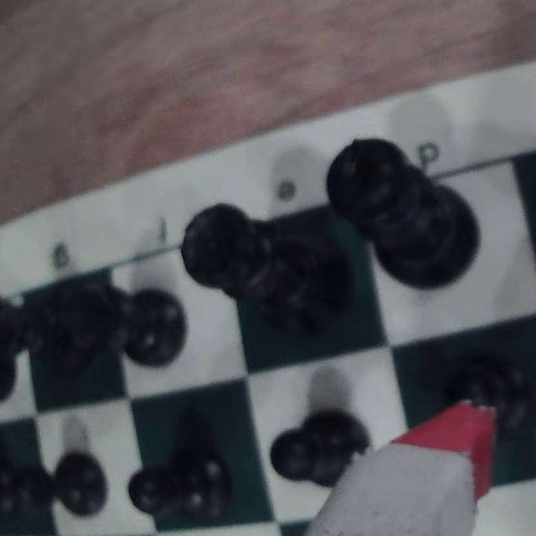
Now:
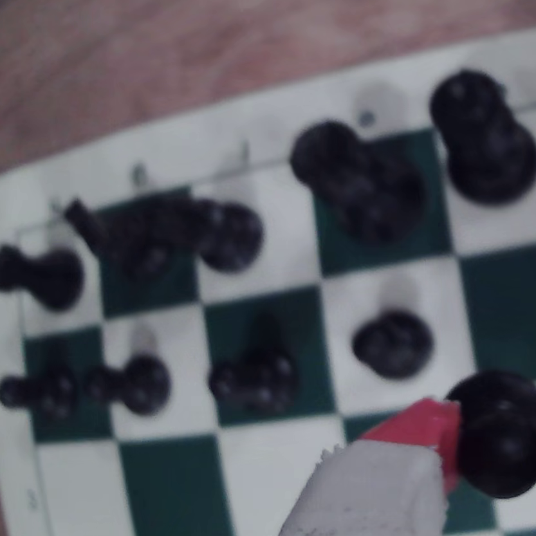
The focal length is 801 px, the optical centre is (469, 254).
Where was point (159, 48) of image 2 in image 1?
[77, 116]
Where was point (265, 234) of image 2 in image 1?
[187, 322]
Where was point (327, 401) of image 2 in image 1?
[262, 506]
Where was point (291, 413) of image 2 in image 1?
[226, 519]
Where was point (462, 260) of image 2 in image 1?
[396, 351]
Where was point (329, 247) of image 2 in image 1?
[252, 338]
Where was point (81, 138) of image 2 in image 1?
[5, 215]
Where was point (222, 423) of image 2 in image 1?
[159, 527]
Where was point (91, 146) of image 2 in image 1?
[14, 225]
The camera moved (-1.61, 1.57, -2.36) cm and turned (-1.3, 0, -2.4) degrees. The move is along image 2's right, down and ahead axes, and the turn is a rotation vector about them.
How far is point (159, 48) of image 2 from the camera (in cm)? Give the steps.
Same point in image 1: (77, 116)
Lens distortion: too large to triangulate
Depth by eye ≈ 23.4 cm
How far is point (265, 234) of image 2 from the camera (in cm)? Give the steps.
Same point in image 1: (187, 322)
Lens distortion: too large to triangulate
Depth by eye ≈ 21.6 cm
